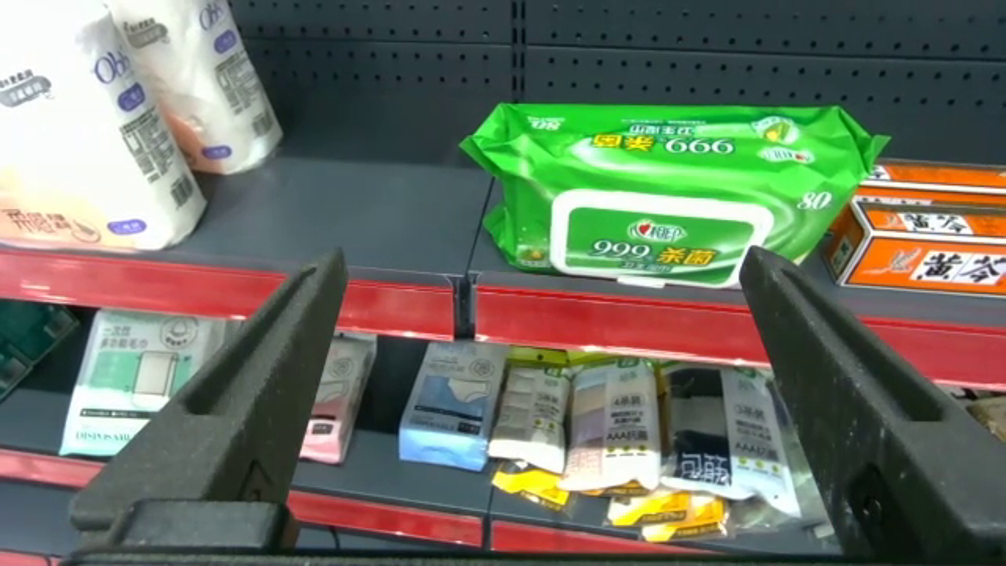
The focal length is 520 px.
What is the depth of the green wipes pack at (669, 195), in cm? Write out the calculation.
True size ≈ 17.4 cm
Opposite edges: (504, 194), (847, 198)
Size in pixels = √((847 - 504)² + (198 - 194)²) = 343 px
Distance = focal length · true size / size in pixels = 520 · 17.4 / 343 = 26.4 cm
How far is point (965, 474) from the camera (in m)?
0.068
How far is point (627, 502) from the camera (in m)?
0.608
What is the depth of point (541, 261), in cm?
32.8
